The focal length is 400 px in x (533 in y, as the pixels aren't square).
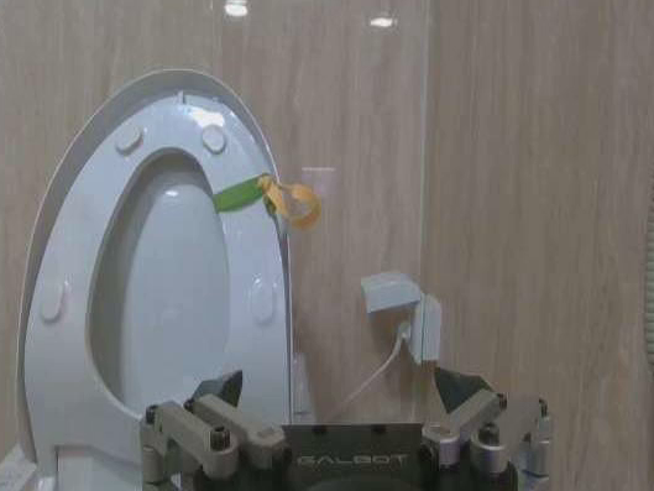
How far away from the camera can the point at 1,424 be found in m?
0.931

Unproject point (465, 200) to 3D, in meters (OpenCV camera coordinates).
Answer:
(0.254, -0.061, 0.737)

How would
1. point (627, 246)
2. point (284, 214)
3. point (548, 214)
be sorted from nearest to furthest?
point (627, 246)
point (548, 214)
point (284, 214)

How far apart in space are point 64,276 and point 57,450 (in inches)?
8.18

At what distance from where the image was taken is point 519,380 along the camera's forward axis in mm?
545

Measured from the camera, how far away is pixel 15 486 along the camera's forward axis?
626mm

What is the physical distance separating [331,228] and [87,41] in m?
0.638

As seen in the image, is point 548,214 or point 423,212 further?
point 423,212

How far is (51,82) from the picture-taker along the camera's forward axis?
90.4 centimetres

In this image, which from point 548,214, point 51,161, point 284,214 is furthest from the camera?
point 51,161

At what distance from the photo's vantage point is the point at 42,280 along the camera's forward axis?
579 millimetres

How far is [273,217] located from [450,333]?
41.2 centimetres

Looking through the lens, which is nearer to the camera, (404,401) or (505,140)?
(505,140)

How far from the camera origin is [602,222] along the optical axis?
0.403m

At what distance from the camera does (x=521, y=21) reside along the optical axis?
1.849ft

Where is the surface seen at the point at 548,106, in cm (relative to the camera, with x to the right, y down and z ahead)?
(27.2, -12.8, 49.5)

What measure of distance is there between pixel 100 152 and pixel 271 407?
0.401 metres

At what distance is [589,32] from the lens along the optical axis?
429 mm

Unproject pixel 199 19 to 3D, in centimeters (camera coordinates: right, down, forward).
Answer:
(-28.9, -38.5, 91.7)

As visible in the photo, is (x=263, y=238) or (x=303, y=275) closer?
(x=263, y=238)

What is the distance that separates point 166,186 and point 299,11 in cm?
47.6

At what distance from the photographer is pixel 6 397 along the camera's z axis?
3.005 ft

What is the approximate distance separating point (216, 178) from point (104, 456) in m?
0.368
